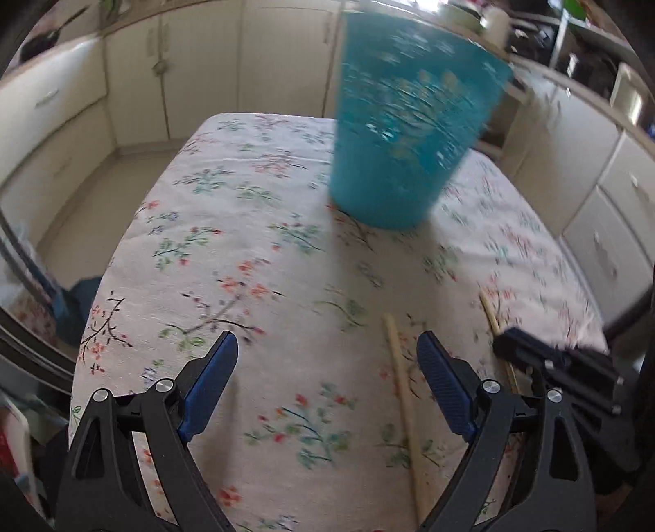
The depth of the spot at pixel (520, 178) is 71.8cm.
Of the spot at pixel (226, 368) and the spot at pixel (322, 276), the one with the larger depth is the spot at pixel (322, 276).
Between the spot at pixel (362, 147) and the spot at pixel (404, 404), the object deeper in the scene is the spot at pixel (362, 147).
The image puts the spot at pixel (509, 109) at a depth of 67.2cm.
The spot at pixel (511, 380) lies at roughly 13.0cm from the camera.
